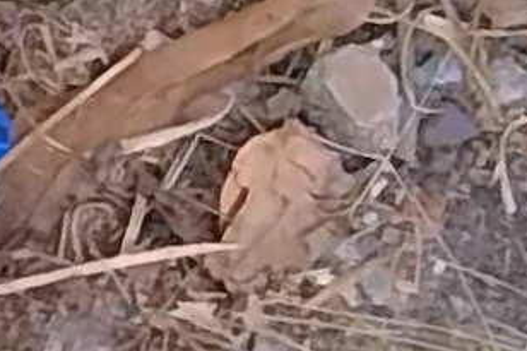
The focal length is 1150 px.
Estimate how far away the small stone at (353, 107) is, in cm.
38.1
